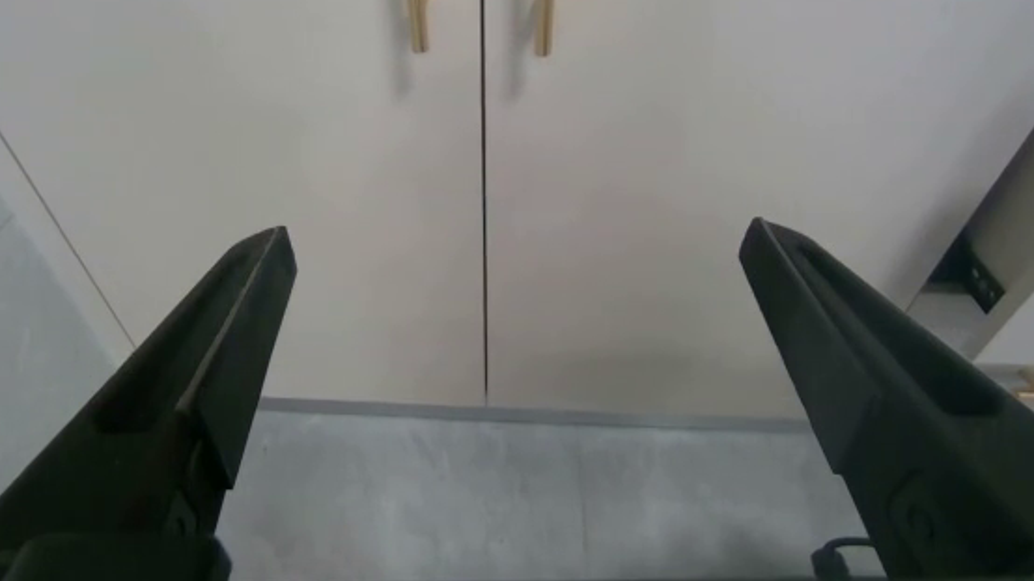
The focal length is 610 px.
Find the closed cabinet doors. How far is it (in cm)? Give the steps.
Location: (665, 208)
Edges: (488, 172), (999, 172)
Size in pixels = 999 − 488 = 511 px
True size ≈ 36.9 cm
Distance = focal length × true size ÷ size in pixels = 610 × 36.9 ÷ 511 = 44.0 cm
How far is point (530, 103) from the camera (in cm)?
41.2
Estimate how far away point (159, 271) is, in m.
0.549
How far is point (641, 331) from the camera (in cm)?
56.6
